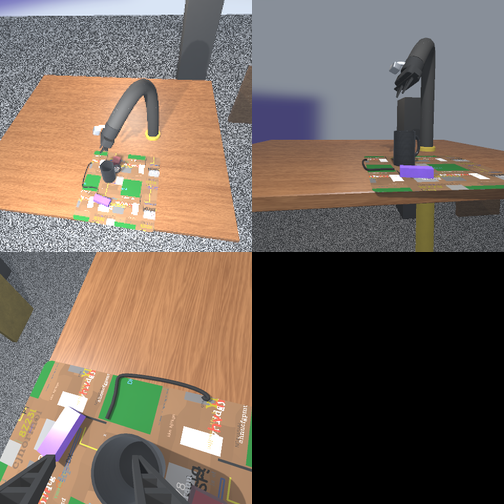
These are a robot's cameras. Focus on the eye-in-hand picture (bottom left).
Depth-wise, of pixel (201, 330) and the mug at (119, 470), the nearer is the mug at (119, 470).
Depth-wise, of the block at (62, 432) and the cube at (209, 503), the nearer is the cube.
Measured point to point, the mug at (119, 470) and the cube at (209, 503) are 11.9 cm apart.
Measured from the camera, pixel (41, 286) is 187.8 cm away.
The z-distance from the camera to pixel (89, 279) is 44.9 cm.
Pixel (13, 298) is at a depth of 156.1 cm.
